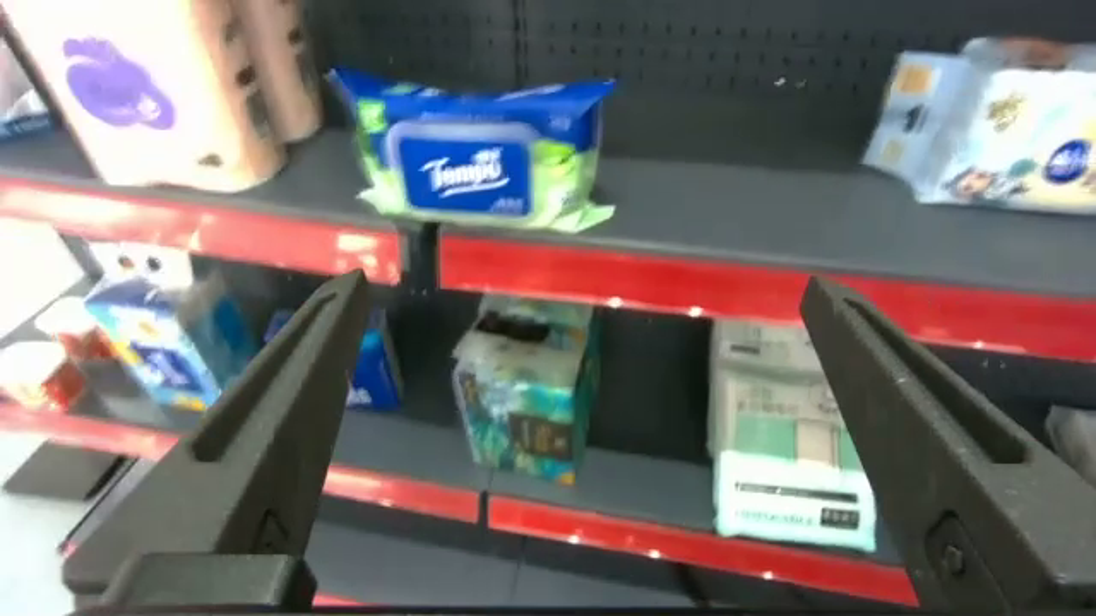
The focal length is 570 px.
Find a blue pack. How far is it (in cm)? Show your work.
Location: (476, 159)
Opposite edges: (359, 146), (596, 156)
Size in pixels = √((596 − 359)² + (156 − 146)²) = 237 px
Real size ≈ 17.3 cm
Distance from the camera = focal length × real size ÷ size in pixels = 570 × 17.3 ÷ 237 = 41.6 cm
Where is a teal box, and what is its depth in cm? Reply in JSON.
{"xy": [177, 327], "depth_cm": 70.6}
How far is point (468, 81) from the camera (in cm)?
66.1
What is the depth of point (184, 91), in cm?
41.7
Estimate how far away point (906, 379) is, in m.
0.10
